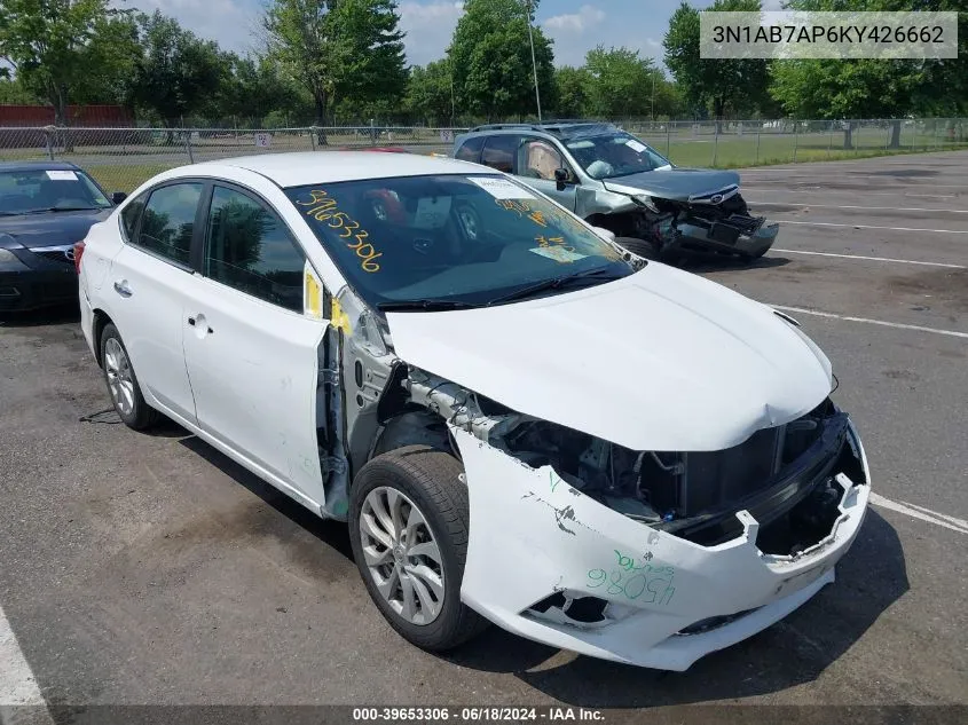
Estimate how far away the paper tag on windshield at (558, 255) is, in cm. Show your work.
Opposite edges: (529, 250), (587, 256)
True size ≈ 28.5 cm
Size in the image = √((587 - 529)² + (256 - 250)²) = 58 px
Focal length ≈ 810 px
Distance from the camera = focal length × true size / size in the image = 810 × 28.5 / 58 = 398.0 cm
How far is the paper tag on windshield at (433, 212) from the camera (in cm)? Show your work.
Opposite edges: (415, 213), (449, 213)
True size ≈ 16.3 cm
Size in the image = 449 - 415 = 34 px
Distance from the camera = focal length × true size / size in the image = 810 × 16.3 / 34 = 388.3 cm
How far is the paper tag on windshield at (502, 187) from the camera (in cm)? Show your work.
Opposite edges: (467, 179), (535, 199)
True size ≈ 38.3 cm
Size in the image = √((535 - 467)² + (199 - 179)²) = 71 px
Distance from the camera = focal length × true size / size in the image = 810 × 38.3 / 71 = 436.9 cm
